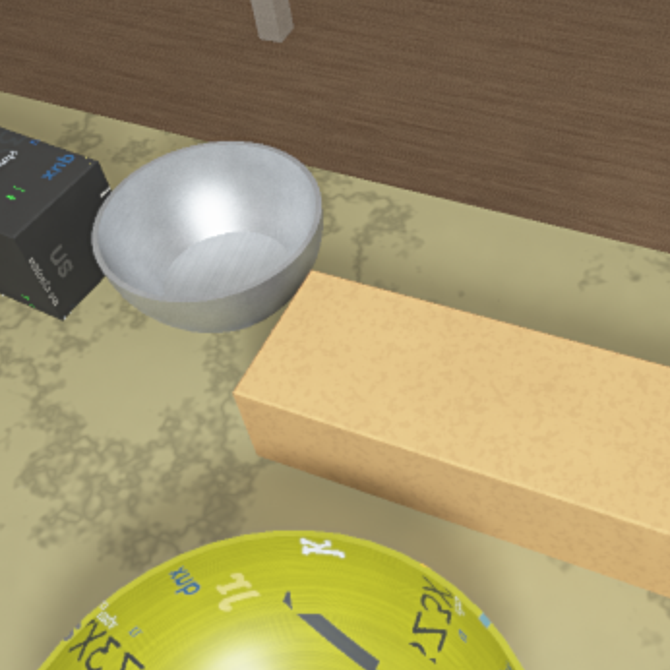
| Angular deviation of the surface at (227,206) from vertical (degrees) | 33 degrees |
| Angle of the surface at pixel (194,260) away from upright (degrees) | 90 degrees |
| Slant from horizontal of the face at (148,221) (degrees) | 66 degrees |
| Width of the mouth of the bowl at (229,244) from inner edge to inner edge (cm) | 8.9 centimeters |
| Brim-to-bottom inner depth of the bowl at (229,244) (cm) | 3.8 centimeters |
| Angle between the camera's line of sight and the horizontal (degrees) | 50 degrees |
